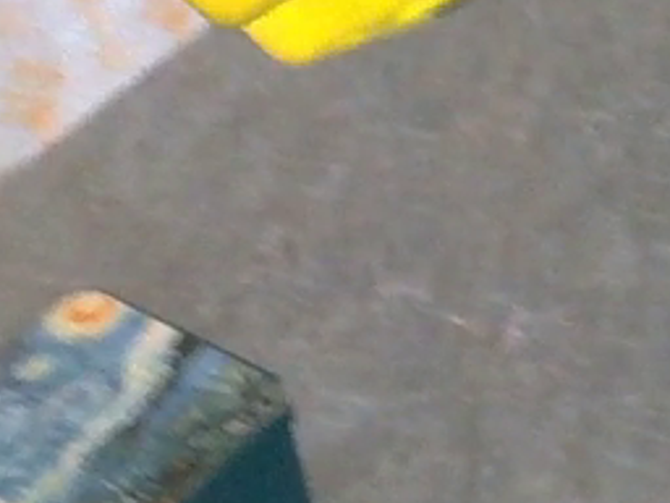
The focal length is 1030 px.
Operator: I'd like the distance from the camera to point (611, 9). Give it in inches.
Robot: about 28.9 inches
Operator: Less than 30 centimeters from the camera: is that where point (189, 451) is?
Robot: no
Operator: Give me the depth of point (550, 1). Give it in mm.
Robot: about 757 millimeters
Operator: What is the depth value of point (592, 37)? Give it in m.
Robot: about 0.706 meters
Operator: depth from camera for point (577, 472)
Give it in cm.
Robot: about 42.4 centimeters
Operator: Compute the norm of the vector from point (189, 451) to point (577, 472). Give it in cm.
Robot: about 16.5 centimeters
